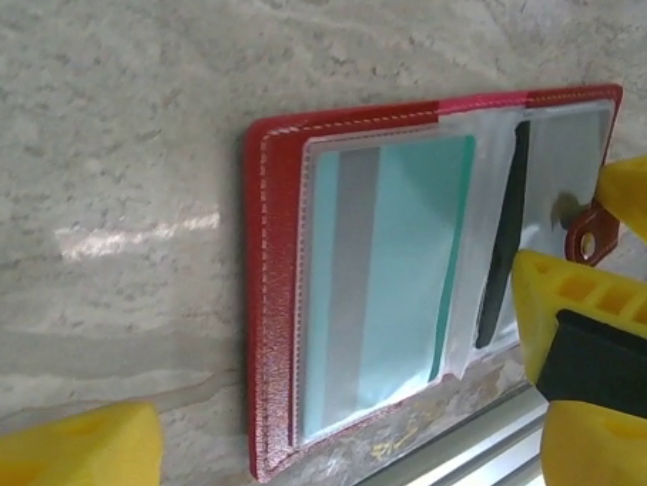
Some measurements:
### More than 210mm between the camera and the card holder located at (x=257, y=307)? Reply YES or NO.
NO

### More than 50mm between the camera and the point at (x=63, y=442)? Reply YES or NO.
YES

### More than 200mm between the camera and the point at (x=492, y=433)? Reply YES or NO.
YES

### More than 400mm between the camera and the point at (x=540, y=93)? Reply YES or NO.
NO

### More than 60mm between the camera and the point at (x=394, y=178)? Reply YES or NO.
YES

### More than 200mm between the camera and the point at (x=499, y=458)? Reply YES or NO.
YES

